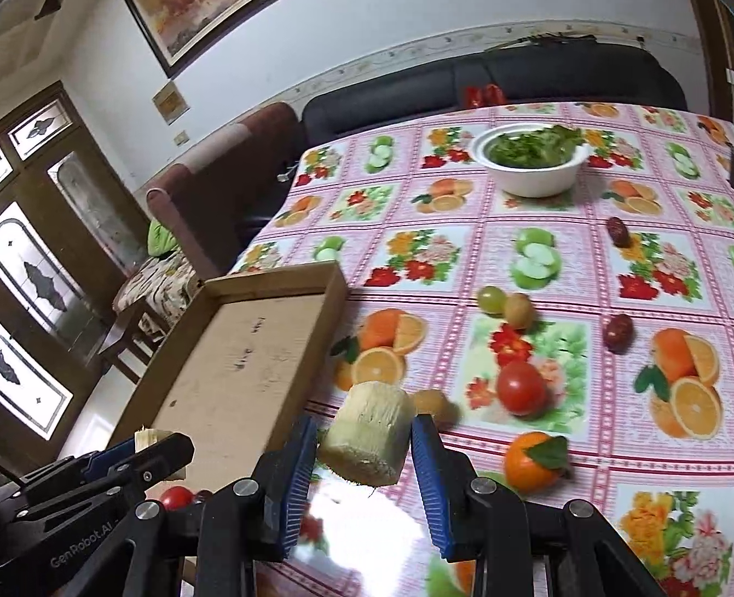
Is the spot at 356,368 farther from the camera than the spot at 354,212? No.
I need to know: is the spot at 458,512 over 3 centimetres from the camera? Yes.
The spot at 368,51 and the spot at 231,518: which one is nearer to the camera? Tell me briefly. the spot at 231,518
